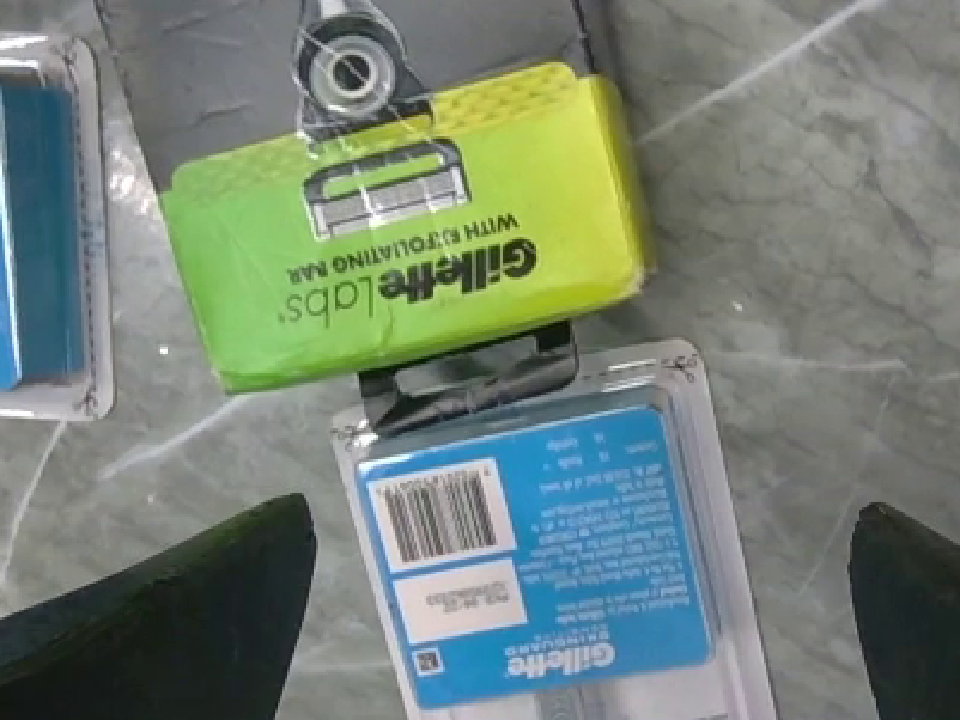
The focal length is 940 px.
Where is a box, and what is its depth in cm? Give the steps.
Pixel: (379, 113)
Edges: (138, 123), (592, 4)
Apparent size = sqrt((592 - 138)^2 + (123 - 4)^2) = 469 px
Actual size ≈ 9.8 cm
Depth = focal length * actual size / apparent size = 940 * 9.8 / 469 = 19.6 cm
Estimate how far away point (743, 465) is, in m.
0.255
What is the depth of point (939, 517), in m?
0.254
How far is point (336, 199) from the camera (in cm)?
19.6
